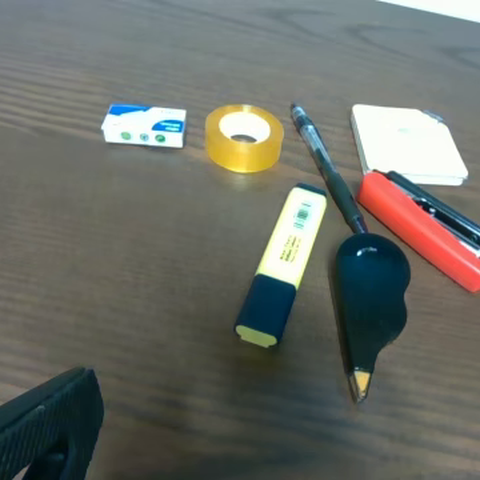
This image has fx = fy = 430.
What would the white eraser at (138, 126) measure tip to tip? That's around 5.3 cm.
What gripper opening do I need for the white eraser at (138, 126)? Around 2.8 cm, I'd say.
How wide is the yellow highlighter from the gripper's point of view? Somewhere near 2.4 cm.
Which is nearest the camera out of the red stapler and the yellow highlighter? Closer: the yellow highlighter
